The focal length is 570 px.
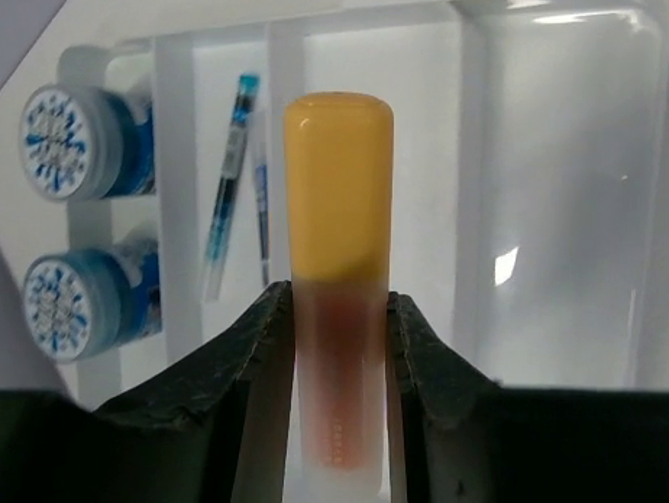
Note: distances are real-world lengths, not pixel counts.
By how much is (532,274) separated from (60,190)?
254mm

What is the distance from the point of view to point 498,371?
28.1 cm

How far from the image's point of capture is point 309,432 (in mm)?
158

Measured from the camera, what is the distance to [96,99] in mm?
311

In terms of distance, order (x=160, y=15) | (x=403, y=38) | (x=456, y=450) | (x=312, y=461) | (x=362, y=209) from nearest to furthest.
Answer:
(x=456, y=450) → (x=362, y=209) → (x=312, y=461) → (x=403, y=38) → (x=160, y=15)

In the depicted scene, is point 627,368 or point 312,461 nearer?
point 312,461

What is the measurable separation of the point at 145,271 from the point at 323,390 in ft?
0.78

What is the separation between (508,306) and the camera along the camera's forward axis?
0.27 m

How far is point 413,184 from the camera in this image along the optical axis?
0.29 metres

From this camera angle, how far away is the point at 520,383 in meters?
0.28

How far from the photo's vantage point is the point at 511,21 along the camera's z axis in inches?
10.03

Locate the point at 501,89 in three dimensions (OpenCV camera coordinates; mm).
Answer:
(79, -76, 262)

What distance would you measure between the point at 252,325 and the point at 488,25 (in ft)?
0.68

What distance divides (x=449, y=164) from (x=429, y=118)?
2.5cm

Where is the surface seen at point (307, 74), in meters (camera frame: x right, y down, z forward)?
(-0.014, -0.097, 0.311)

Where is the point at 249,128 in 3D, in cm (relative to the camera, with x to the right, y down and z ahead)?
(-4.9, -7.2, 33.2)

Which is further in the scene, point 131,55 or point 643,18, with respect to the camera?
point 131,55

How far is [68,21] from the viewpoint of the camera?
40.3cm

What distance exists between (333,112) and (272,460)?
7.0 cm

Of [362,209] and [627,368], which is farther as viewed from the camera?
[627,368]

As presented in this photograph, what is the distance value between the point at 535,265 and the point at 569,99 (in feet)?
0.26

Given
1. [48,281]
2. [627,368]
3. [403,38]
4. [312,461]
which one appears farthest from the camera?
[48,281]

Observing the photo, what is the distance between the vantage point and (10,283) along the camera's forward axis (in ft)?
1.70
